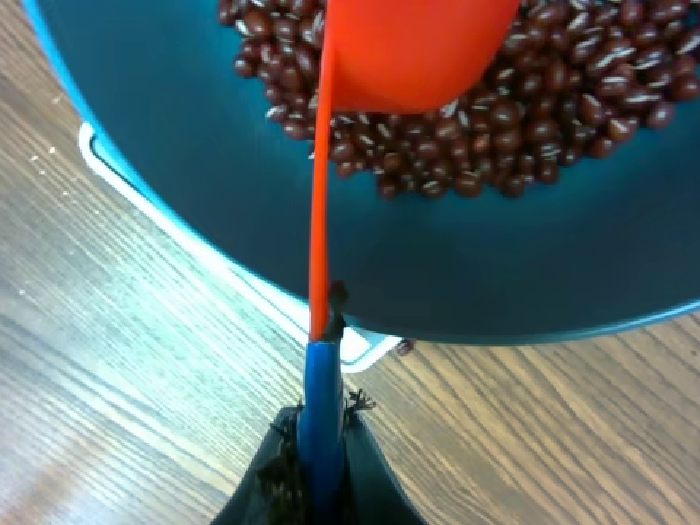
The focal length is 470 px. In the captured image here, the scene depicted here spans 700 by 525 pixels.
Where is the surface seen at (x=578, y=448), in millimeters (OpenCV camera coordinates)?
(103, 84, 217)

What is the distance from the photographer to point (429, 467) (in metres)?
0.233

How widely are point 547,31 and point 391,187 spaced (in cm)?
5.9

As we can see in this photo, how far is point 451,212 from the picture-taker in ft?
0.438

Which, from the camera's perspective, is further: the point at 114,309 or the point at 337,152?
the point at 114,309

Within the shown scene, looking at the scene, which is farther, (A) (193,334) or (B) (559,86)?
(A) (193,334)

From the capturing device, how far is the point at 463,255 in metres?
0.116

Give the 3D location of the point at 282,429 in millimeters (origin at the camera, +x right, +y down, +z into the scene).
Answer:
(-12, 29, 81)

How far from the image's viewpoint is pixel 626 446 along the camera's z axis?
0.213 metres

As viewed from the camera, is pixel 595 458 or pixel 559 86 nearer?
pixel 559 86

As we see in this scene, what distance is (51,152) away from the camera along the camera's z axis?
0.207 meters

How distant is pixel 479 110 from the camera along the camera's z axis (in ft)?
0.451

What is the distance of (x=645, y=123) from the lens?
12.6cm

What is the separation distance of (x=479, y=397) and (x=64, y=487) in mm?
254

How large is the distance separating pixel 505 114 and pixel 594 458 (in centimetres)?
16.9

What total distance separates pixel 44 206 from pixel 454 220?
0.194m

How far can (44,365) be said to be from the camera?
0.822ft

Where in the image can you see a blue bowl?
[600,248]
